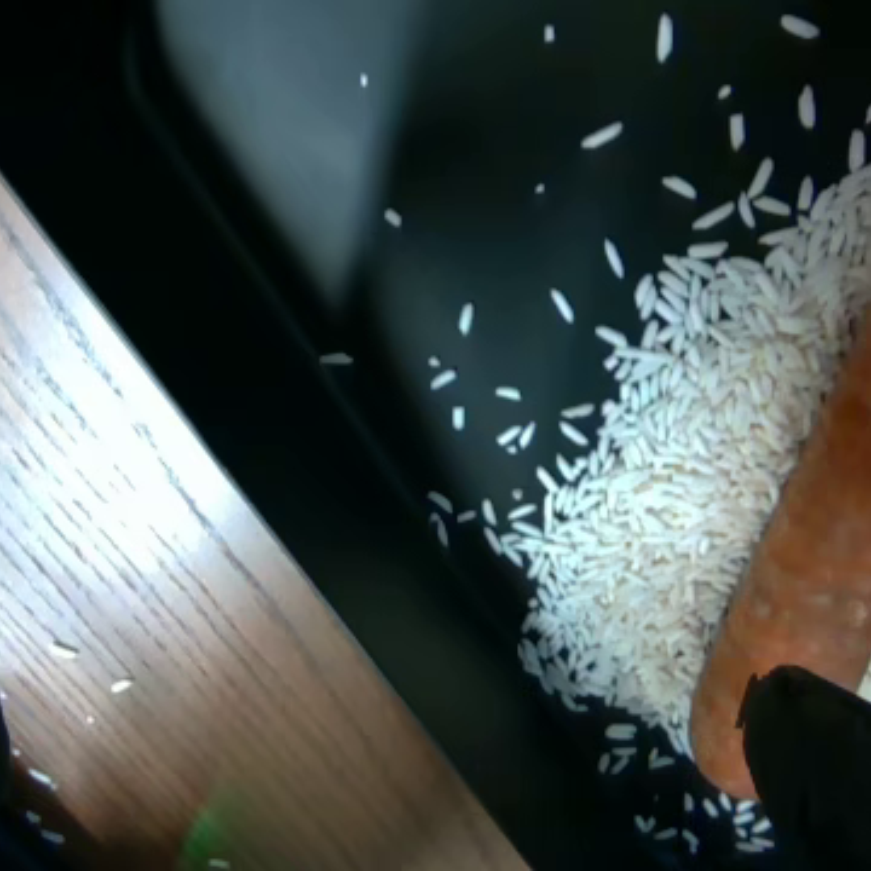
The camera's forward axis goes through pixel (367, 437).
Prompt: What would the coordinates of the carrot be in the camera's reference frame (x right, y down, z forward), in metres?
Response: (0.083, 0.028, 0.144)

